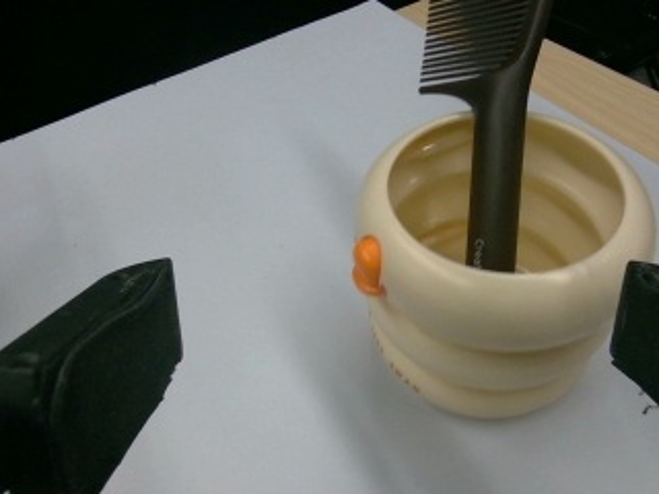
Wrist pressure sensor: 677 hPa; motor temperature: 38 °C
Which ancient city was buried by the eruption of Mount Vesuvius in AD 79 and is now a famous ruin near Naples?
Pompeii

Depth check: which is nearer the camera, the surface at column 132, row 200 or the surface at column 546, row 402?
the surface at column 546, row 402

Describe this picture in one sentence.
A dark comb stands in a cream ribbed cup with a small orange bump, on a pale tabletop between two black gripper fingers.

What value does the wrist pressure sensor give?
The wrist pressure sensor reads 677 hPa.

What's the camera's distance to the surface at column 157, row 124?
about 38.4 centimeters

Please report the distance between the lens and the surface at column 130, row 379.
about 7.1 centimeters

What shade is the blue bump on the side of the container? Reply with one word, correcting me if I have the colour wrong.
Orange

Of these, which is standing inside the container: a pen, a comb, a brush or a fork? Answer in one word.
Comb

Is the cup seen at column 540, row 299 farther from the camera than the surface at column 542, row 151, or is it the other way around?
the surface at column 542, row 151

